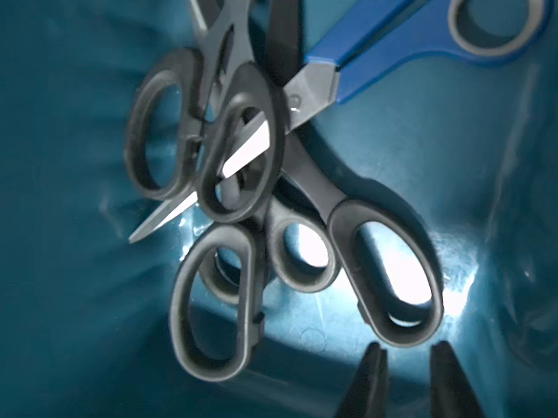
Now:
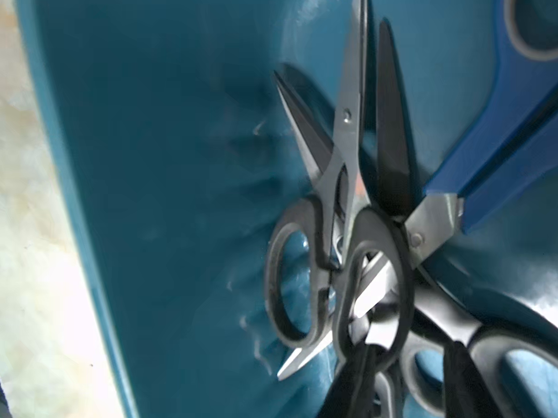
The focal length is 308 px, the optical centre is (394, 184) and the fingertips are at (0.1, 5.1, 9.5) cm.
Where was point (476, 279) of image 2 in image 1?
[345, 160]
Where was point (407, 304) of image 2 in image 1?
[276, 160]
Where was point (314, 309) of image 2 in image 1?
[180, 158]
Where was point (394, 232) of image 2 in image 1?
[271, 92]
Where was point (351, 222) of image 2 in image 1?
[231, 73]
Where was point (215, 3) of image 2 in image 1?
out of view
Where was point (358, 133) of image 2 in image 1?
out of view
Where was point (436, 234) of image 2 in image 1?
[312, 101]
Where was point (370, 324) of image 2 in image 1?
[240, 192]
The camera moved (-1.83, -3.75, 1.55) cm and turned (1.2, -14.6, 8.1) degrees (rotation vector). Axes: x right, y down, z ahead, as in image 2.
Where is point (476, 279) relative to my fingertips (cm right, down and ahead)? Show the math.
Same point in image 1: (345, 160)
Lens distortion: small
Corrected for the turn = (345, 160) rotated by (-1.2, 14.6, -8.1) degrees = (421, 168)
Parallax in y = 168 − 279 = -111 px
Pixels from centre = 168 − 184 = -16 px
Depth = (focal length × move down − pixels from centre × move ahead) ÷ parallax = (308 × (-3.75) − (-16) × 1.55) ÷ (-111) = (-1155 − (-24.8)) ÷ (-111) = -1130.2 ÷ (-111) = 10.2 cm
Right of the camera ≈ 2.7 cm
Down from the camera ≈ 2.9 cm
Offset = (right, down, depth) − fingertips = (2.7, 2.9, 10.2) − (0.1, 5.1, 9.5) = (2.6, -2.2, 0.7) cm
Between the fingers? no
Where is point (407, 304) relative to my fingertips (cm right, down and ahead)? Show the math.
Same point in image 1: (276, 160)
Lens distortion: small
Corrected for the turn = (276, 160) rotated by (-1.2, 14.6, -8.1) degrees = (358, 178)
Parallax in y = 178 − 304 = -126 px
Pixels from centre = 178 − 184 = -6 px
Depth = (focal length × move down − pixels from centre × move ahead) ÷ parallax = (308 × (-3.75) − (-6) × 1.55) ÷ (-126) = (-1155 − (-9.3)) ÷ (-126) = -1145.7 ÷ (-126) = 9.1 cm
Right of the camera ≈ 0.4 cm
Down from the camera ≈ 3.3 cm
Offset = (right, down, depth) − fingertips = (0.4, 3.3, 9.1) − (0.1, 5.1, 9.5) = (0.3, -1.8, -0.4) cm
Between the fingers? maybe
